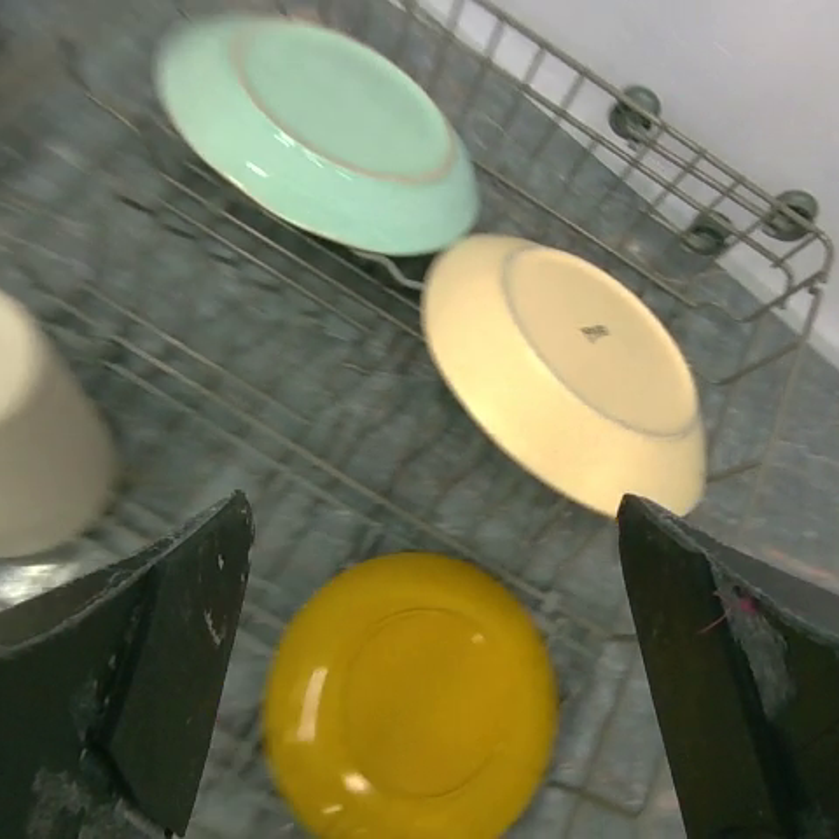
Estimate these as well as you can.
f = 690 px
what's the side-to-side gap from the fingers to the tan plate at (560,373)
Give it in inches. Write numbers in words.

two inches right

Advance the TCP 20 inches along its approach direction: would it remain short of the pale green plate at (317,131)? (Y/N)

N

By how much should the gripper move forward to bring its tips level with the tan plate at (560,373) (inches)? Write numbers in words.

six inches

